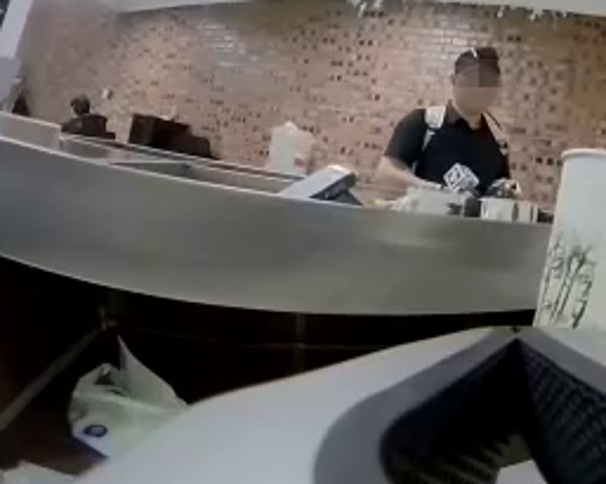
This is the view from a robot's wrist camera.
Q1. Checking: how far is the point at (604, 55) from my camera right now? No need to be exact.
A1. 1.5 m

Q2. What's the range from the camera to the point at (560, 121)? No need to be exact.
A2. 1.7 m

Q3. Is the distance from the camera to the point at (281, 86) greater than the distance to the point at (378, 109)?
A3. yes

